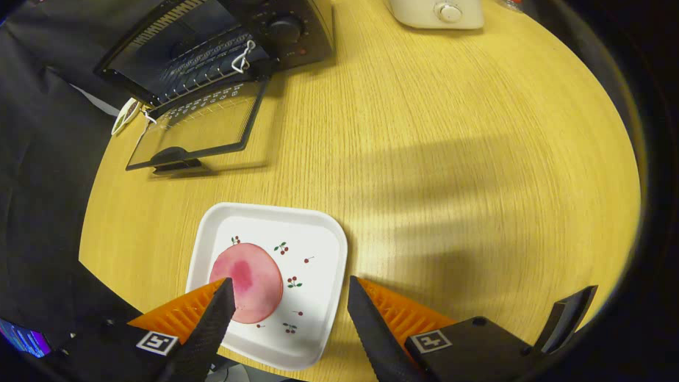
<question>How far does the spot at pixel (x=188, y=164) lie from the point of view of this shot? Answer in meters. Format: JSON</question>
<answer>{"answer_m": 0.243}</answer>
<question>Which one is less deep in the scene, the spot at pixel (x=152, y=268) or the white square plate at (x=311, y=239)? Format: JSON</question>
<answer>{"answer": "white square plate at (x=311, y=239)"}</answer>
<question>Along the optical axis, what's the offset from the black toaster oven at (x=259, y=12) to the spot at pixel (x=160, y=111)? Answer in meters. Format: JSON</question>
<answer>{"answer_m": 0.117}</answer>
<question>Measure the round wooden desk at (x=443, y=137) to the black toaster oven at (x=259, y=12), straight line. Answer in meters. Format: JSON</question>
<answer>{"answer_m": 0.217}</answer>
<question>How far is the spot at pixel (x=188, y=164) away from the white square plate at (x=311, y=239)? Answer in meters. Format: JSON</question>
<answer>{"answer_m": 0.181}</answer>
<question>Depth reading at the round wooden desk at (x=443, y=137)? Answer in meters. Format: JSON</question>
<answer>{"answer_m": 0.187}</answer>
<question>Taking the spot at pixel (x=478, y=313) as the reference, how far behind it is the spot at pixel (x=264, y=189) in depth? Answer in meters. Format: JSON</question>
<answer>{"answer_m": 0.087}</answer>
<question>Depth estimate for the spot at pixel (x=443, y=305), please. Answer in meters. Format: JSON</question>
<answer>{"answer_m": 0.150}</answer>
